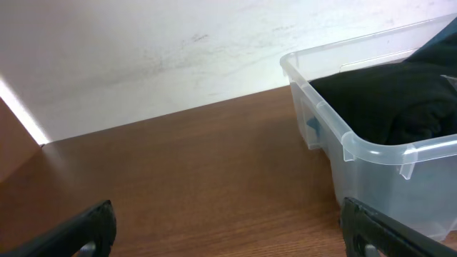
left or right of the gripper, the container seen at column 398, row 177?
(A) left
(B) right
(B) right
Tell me how much farther the gripper must advance to line up with the container.
(A) 94 millimetres
(B) 65 millimetres
(C) 45 millimetres
(B) 65 millimetres
